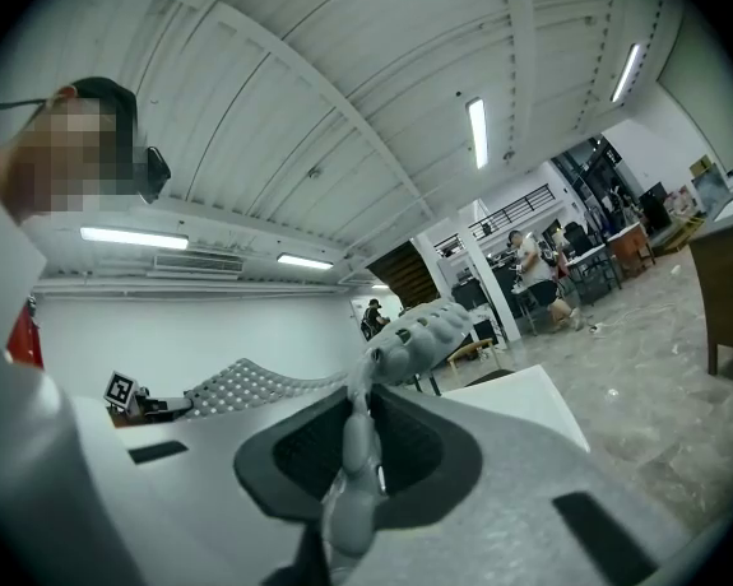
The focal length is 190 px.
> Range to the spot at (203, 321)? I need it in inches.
~103.0 in.
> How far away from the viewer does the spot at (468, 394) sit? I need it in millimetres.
~911 mm.
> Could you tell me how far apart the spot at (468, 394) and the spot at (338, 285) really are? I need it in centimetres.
~450.9 cm.
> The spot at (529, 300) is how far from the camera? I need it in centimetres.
~291.3 cm.
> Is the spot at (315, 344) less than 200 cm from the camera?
No.
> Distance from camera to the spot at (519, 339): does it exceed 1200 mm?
Yes.
